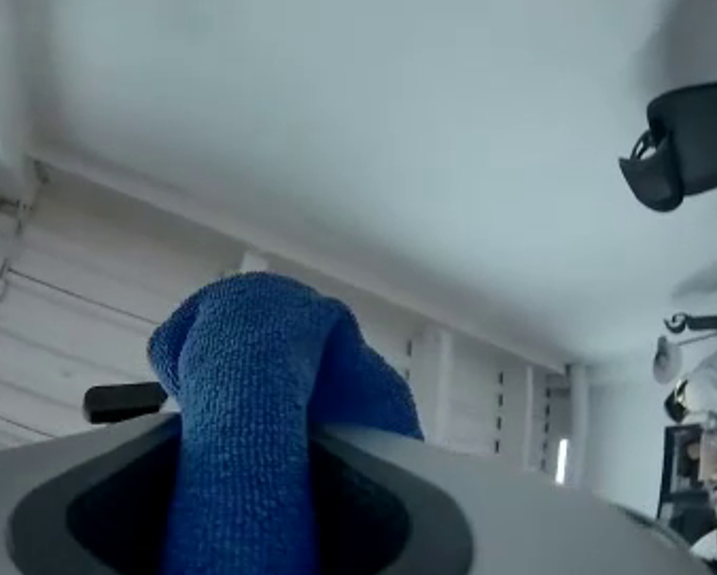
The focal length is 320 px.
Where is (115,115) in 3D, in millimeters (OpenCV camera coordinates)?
(-872, -660, 858)

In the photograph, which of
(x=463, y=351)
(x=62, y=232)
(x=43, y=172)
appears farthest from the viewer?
(x=463, y=351)

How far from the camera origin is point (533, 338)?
312.2 cm

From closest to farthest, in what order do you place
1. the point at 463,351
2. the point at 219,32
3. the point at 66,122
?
the point at 219,32, the point at 66,122, the point at 463,351

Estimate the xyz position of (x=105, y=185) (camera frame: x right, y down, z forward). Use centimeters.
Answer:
(-111.4, -46.3, 108.2)

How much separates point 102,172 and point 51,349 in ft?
3.118

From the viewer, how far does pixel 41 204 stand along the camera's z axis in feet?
3.655

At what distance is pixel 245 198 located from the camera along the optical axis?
137.8 centimetres

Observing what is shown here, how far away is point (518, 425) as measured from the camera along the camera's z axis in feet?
10.752

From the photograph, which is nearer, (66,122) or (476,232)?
(66,122)

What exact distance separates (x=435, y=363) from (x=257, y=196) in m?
1.857

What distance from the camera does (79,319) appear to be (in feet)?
3.984

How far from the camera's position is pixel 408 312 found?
246.4cm

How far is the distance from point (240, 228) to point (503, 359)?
319.0cm

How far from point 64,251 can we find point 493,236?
7.237 feet

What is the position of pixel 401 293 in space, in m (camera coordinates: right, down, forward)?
(0.294, 0.043, 2.238)

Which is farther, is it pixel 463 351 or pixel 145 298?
pixel 463 351

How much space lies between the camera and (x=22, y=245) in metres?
1.030

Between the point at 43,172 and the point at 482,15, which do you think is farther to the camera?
the point at 43,172

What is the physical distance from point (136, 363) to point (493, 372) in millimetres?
3286

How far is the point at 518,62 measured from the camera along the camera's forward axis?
2.529 feet

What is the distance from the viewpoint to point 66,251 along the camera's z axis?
3.930 feet

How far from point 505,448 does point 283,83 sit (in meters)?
3.759
